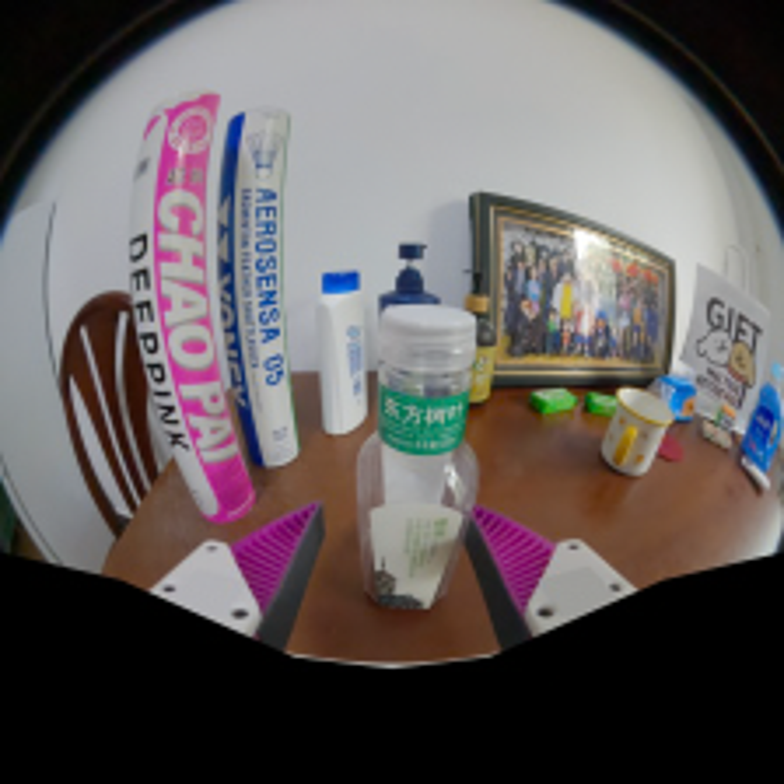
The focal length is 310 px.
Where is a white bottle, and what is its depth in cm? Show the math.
Pixel: (344, 355)
Edge pixels: (343, 274), (343, 432)
Size in pixels = 432 - 274 = 158 px
True size ≈ 19.4 cm
Distance from the camera = focal length · true size / size in pixels = 310 · 19.4 / 158 = 38.1 cm
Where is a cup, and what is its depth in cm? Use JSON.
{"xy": [635, 428], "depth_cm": 26.7}
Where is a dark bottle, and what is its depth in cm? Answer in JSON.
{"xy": [411, 271], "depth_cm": 36.9}
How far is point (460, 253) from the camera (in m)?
0.504
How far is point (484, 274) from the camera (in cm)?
45.5
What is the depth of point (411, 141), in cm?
40.9
